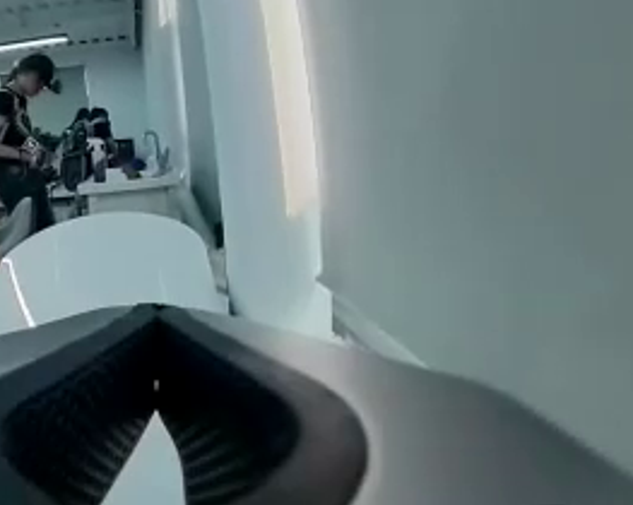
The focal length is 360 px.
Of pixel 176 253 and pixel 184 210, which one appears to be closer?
pixel 176 253

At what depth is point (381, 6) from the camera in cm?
47.0

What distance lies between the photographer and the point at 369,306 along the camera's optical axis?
69.7 centimetres

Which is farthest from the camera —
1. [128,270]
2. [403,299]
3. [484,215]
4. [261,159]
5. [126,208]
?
[126,208]

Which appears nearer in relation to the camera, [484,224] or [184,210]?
[484,224]

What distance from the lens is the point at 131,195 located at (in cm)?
151.1

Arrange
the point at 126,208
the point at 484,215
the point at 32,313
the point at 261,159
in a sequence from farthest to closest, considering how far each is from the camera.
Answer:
the point at 126,208
the point at 32,313
the point at 261,159
the point at 484,215

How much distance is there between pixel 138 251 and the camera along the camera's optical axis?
47.20 inches

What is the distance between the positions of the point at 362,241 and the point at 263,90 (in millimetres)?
353

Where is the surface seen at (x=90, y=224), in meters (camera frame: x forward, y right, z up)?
(1.160, -0.805, 0.063)

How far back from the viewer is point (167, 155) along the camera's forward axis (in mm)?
1937

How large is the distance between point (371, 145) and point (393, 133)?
5.9 cm

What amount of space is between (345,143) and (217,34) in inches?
15.03

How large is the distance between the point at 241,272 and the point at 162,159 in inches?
54.98

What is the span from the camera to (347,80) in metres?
0.600

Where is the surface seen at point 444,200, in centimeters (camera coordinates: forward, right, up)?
(49.2, 16.3, 5.9)

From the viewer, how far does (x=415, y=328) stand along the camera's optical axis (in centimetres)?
59.1

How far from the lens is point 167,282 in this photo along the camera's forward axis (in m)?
1.173

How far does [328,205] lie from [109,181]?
1.203 m

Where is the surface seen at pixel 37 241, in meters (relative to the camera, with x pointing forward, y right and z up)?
(0.999, -0.916, -0.020)

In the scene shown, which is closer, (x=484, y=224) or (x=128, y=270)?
(x=484, y=224)

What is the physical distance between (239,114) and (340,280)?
0.392 metres

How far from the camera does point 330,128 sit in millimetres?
691
